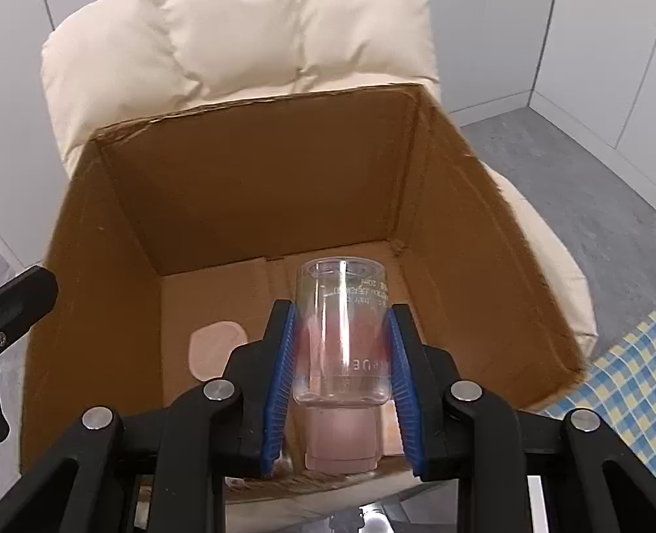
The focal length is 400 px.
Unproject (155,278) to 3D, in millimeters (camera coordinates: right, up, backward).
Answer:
(-201, -18, -440)

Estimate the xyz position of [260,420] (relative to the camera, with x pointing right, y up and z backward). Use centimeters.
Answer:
(-1.4, -3.2, -7.8)

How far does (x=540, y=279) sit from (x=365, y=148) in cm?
21.5

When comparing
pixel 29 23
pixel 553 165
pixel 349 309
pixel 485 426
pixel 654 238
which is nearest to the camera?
pixel 485 426

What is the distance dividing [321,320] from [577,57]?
59.05 inches

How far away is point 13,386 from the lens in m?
0.794

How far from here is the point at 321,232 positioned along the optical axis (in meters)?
0.455

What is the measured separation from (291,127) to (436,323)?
0.237 meters

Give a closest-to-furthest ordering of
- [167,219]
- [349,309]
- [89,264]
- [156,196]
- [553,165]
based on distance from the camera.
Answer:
[349,309]
[89,264]
[156,196]
[167,219]
[553,165]

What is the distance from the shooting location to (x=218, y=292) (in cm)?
44.7

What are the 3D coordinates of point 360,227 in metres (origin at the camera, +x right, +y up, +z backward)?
(0.037, 0.045, -0.462)

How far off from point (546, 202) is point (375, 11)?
36.30 inches

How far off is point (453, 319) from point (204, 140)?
0.275 m

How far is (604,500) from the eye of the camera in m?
0.047

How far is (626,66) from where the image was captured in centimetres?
91.3

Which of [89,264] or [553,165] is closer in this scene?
[89,264]

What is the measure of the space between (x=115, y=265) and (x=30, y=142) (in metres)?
0.656

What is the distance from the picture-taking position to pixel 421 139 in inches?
13.81

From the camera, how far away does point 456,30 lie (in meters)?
0.994

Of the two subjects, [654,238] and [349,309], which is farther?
[654,238]

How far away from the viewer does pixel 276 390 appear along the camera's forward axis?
8.6cm

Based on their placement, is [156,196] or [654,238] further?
[654,238]

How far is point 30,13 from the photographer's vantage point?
1.623 feet
